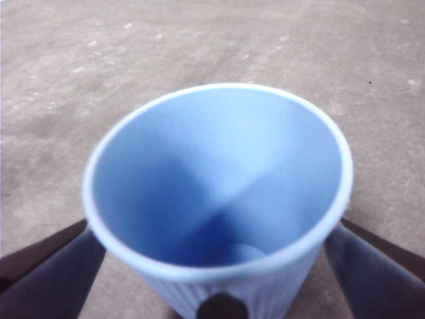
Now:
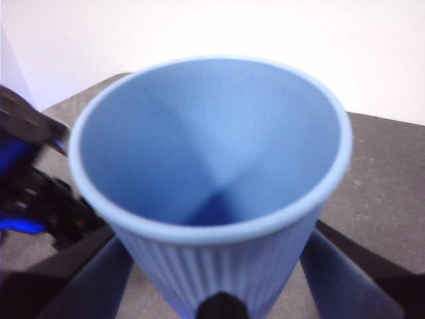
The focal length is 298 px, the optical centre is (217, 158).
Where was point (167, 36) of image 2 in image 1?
out of view
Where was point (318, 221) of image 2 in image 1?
on the gripper
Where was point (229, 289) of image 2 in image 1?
moved
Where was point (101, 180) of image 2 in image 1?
moved
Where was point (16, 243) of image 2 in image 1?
out of view
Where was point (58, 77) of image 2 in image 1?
out of view
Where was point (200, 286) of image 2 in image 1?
moved
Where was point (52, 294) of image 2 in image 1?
on the gripper
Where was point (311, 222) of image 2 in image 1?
on the gripper
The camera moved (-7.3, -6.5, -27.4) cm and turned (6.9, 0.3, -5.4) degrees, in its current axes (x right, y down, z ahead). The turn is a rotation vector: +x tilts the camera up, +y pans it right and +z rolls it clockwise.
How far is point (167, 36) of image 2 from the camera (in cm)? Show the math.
Match in image 1: out of view, so can't triangulate
Depth ~ 89.5 cm
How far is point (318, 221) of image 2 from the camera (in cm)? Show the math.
Match in image 1: it moves with the camera, so can't triangulate
Depth ~ 11.7 cm
